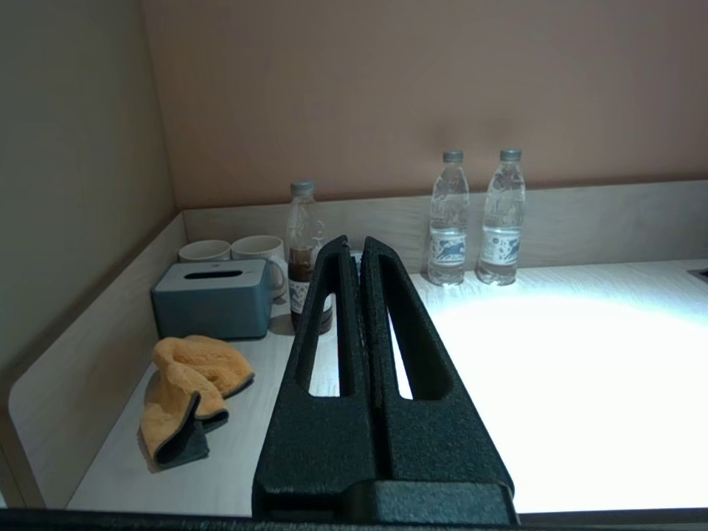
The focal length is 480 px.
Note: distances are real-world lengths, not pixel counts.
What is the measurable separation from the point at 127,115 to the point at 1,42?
25.8 cm

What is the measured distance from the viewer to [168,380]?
20.45 inches

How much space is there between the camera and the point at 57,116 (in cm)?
47.6

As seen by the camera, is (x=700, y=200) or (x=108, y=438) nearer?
(x=108, y=438)

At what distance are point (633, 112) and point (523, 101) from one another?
18.6cm

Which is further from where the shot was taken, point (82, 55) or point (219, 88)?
point (219, 88)

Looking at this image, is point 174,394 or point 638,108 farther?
point 638,108

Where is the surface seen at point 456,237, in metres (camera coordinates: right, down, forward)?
(0.171, -0.048, 0.830)

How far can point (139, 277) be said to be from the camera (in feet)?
2.09

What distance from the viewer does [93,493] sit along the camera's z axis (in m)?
0.46

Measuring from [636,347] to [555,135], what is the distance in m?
0.38

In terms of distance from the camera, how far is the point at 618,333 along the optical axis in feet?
2.32

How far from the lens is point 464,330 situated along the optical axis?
72.5cm

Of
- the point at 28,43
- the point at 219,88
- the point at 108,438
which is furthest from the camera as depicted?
the point at 219,88

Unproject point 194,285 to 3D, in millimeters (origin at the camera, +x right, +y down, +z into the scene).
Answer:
(-235, 29, 687)

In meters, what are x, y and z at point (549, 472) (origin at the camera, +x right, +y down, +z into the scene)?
(0.189, 0.202, 0.479)

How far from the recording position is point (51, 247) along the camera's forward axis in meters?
0.46

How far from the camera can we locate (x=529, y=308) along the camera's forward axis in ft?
2.57

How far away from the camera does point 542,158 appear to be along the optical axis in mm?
865

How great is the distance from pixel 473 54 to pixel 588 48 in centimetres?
18.3

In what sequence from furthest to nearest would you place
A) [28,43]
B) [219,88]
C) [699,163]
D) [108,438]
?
[699,163] → [219,88] → [108,438] → [28,43]

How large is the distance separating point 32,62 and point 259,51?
38.5 centimetres

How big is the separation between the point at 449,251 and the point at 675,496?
18.40 inches
